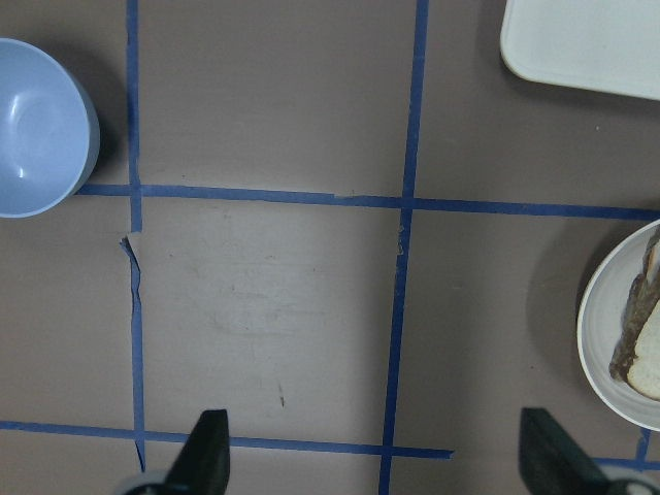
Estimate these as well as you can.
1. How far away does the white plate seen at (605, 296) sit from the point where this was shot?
16.7 inches
